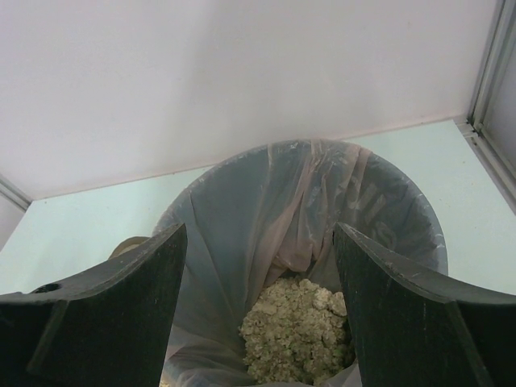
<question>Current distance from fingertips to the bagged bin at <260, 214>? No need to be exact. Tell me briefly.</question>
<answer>The bagged bin at <260, 214> is located 20 centimetres from the end effector's fingertips.</answer>
